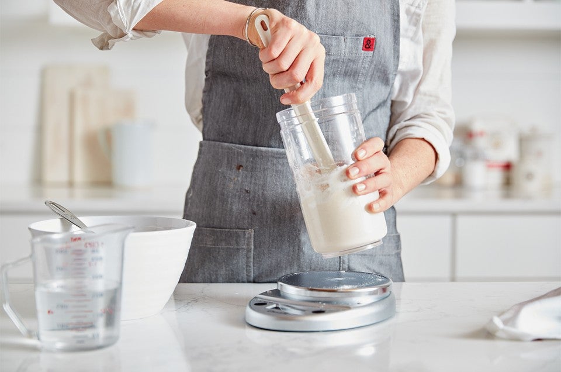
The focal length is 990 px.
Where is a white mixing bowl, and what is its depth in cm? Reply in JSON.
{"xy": [141, 257], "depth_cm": 126.9}
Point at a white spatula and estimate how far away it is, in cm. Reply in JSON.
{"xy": [301, 110], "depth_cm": 139.5}
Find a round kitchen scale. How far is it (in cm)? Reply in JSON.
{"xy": [322, 302], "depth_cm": 128.5}
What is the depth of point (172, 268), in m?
1.311
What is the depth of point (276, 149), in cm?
173.0
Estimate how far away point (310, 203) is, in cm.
141.4
